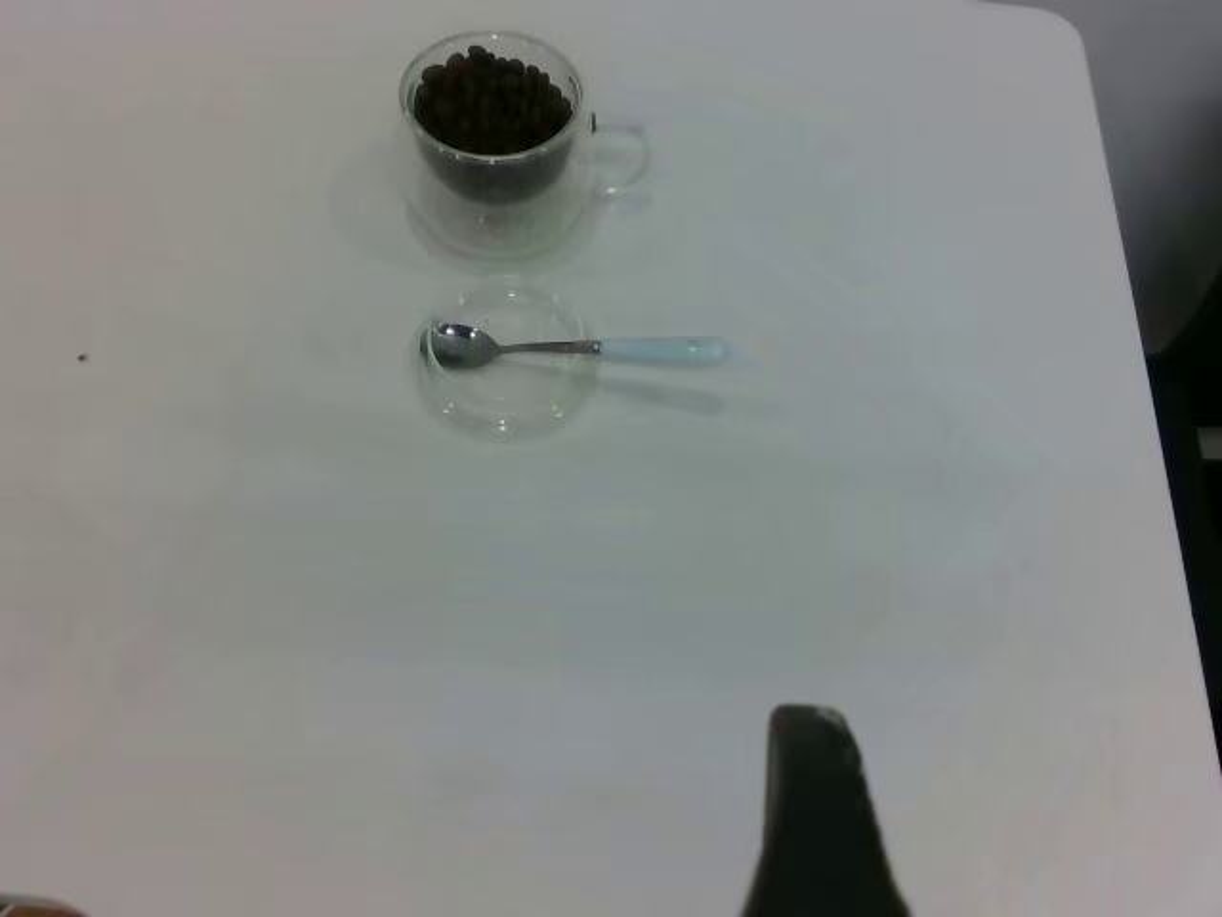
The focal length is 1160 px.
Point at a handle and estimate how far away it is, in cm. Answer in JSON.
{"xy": [680, 352], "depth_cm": 56.5}
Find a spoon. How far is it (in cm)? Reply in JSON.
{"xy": [461, 344], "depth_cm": 55.3}
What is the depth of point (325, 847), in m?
0.444
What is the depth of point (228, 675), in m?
0.475
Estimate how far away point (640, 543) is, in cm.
51.4
